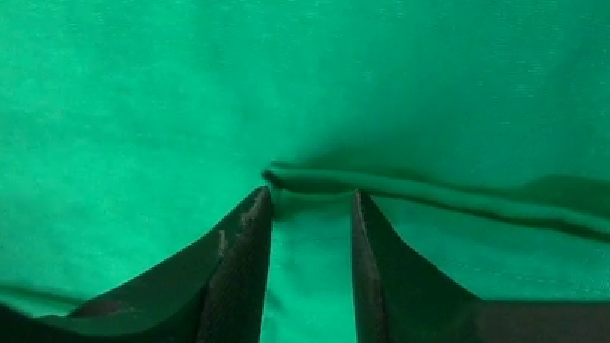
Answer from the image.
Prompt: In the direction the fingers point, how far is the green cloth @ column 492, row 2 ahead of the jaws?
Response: 21 millimeters

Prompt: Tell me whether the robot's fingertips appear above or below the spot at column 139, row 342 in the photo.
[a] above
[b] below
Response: [a] above

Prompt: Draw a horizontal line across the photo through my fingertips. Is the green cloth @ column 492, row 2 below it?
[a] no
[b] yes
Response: [a] no

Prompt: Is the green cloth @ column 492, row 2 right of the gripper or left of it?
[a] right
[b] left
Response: [a] right

